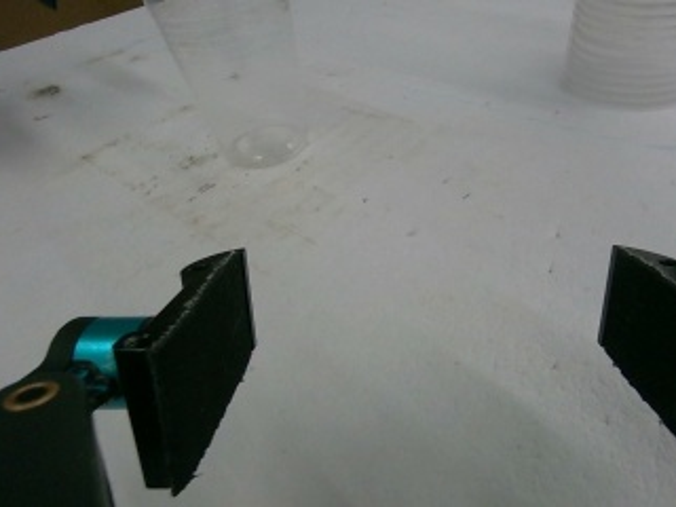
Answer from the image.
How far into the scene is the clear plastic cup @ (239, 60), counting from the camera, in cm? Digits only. 19.2
